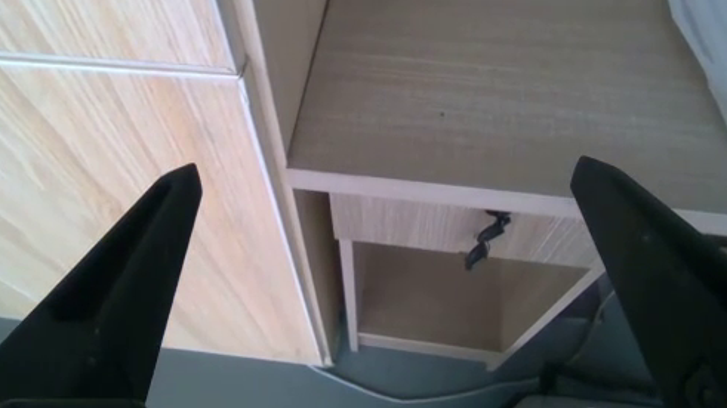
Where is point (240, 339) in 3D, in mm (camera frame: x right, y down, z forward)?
(-203, 222, 774)

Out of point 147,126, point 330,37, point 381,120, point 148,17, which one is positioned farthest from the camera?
point 330,37

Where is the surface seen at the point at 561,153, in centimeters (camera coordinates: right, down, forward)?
(15.2, -3.9, 37.5)

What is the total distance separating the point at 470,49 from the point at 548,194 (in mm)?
157

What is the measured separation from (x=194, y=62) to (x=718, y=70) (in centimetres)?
38.6

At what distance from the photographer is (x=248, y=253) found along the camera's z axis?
477 millimetres

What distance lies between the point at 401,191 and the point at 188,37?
190mm

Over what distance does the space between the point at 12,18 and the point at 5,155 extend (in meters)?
0.157

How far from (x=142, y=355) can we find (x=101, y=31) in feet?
0.715

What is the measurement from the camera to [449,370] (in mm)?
944

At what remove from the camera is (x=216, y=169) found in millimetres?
350

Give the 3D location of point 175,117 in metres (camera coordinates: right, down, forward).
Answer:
(-0.122, -0.056, 0.301)

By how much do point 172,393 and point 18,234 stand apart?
554 millimetres

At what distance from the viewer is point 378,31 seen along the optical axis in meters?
0.441

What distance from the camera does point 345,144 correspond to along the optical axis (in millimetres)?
376

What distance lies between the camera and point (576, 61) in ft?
1.399

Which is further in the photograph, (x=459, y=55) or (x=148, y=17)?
(x=459, y=55)

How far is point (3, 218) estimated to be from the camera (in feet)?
1.476

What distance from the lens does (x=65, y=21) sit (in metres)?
0.241

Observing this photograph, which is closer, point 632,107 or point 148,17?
point 148,17

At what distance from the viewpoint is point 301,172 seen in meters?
0.367

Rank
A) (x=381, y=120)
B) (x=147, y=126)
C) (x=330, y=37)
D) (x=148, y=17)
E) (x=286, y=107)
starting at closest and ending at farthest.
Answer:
(x=148, y=17) → (x=147, y=126) → (x=286, y=107) → (x=381, y=120) → (x=330, y=37)
